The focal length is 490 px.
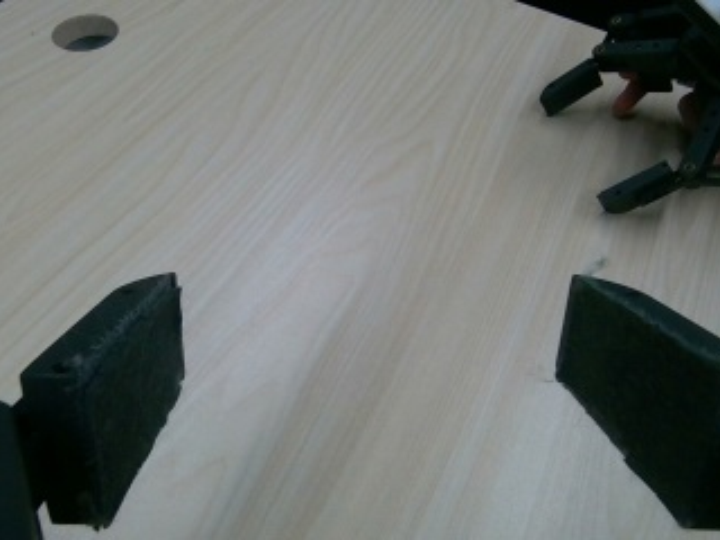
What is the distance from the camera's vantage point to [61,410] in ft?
0.198

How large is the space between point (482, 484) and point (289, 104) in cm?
26.8

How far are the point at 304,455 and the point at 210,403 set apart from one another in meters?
0.051

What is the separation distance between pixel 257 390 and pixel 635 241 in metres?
0.244

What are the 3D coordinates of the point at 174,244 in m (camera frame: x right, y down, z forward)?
(-0.106, -0.015, 0.272)

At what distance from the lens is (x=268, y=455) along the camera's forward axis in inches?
8.62

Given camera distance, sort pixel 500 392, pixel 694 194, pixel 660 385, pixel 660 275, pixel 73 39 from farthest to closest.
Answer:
pixel 73 39, pixel 694 194, pixel 660 275, pixel 500 392, pixel 660 385

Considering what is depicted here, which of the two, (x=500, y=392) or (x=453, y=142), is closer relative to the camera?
(x=500, y=392)

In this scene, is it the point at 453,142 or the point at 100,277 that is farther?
the point at 453,142

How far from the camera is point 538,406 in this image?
0.811ft

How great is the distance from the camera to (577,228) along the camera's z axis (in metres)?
0.312

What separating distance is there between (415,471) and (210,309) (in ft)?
0.424

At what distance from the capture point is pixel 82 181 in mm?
289

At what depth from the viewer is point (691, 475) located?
0.070 metres

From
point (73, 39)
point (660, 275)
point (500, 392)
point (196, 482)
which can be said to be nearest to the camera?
point (196, 482)

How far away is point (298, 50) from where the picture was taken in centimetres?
38.0

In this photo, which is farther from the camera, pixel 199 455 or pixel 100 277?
pixel 100 277

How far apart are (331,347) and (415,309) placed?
51 mm

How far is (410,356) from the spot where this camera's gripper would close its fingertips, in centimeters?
14.6

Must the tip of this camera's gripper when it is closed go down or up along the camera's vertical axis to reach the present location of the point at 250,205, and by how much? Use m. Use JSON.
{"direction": "up", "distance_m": 0.046}

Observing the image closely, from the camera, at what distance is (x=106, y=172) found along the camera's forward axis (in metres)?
0.295

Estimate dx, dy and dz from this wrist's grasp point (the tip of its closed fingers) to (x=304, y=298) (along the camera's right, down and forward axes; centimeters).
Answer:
(-3.2, 0.8, 14.9)

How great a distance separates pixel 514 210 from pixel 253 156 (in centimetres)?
17.0

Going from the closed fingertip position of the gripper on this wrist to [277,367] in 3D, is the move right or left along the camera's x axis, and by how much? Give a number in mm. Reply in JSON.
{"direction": "left", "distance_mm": 43}

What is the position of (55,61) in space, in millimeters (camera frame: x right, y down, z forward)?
(-226, -154, 345)

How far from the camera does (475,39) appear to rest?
1.353 feet

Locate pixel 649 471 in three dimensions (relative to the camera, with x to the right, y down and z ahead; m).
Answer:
(0.044, 0.031, 0.077)
